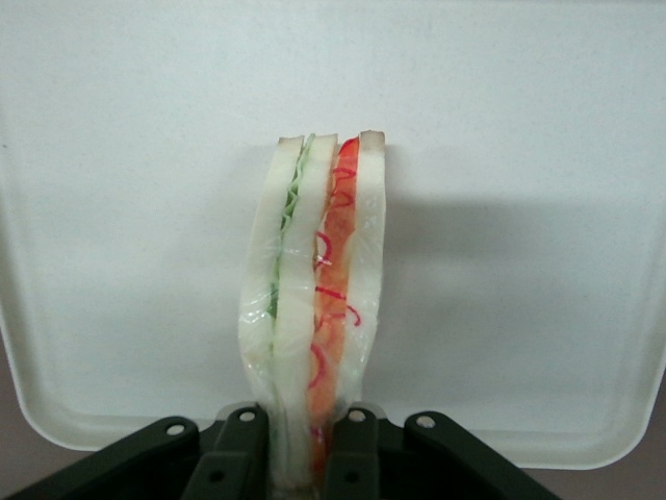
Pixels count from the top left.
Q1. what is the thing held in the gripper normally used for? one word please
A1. eating

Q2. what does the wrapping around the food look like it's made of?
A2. it looks like thin, clear plastic.

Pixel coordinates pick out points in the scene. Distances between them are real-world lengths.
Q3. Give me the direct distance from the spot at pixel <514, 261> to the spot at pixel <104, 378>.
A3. Best guess: 25.6cm.

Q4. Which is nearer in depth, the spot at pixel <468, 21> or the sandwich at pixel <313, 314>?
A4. The sandwich at pixel <313, 314> is closest.

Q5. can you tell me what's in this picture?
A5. a black gripper is holding a wrapped sandwich with green and orange-red fillings over a white tray.

